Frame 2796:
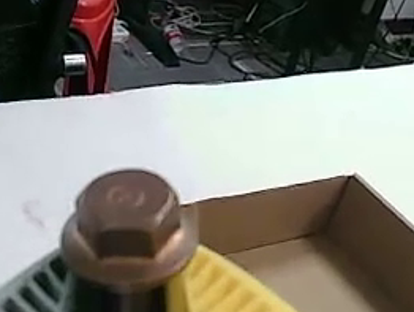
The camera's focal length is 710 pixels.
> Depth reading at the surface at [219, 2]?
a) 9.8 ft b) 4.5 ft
a)
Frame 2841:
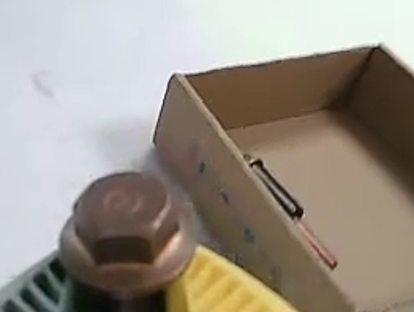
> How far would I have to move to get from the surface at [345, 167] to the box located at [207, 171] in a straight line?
0.4 ft
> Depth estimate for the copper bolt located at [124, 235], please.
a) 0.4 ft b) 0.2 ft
a)
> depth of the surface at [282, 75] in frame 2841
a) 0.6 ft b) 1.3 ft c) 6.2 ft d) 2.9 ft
b)
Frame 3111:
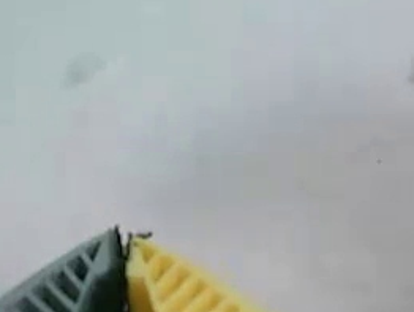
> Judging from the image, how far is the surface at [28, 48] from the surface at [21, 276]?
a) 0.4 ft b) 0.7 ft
a)
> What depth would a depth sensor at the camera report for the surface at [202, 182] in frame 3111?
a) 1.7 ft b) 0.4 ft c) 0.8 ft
c)
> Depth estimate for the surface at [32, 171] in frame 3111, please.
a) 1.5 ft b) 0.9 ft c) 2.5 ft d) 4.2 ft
b)
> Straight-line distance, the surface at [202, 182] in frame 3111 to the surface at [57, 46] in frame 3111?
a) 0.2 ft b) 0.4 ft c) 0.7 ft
b)
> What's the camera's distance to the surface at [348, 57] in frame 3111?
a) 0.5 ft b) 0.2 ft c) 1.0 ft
c)
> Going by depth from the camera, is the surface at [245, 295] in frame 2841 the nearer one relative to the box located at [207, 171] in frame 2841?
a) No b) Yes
b)
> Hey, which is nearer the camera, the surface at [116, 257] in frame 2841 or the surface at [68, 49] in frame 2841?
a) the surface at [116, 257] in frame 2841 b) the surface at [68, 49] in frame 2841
a)
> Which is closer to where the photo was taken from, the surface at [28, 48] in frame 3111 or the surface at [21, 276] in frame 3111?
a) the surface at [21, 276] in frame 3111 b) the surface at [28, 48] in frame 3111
a)
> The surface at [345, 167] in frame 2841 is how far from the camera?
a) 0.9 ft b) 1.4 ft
b)
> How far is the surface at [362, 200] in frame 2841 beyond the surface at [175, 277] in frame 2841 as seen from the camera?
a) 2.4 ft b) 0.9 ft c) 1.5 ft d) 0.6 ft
b)
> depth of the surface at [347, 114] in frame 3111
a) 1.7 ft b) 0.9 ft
b)
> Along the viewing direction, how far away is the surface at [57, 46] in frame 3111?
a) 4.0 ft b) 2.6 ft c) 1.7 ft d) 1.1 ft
d)
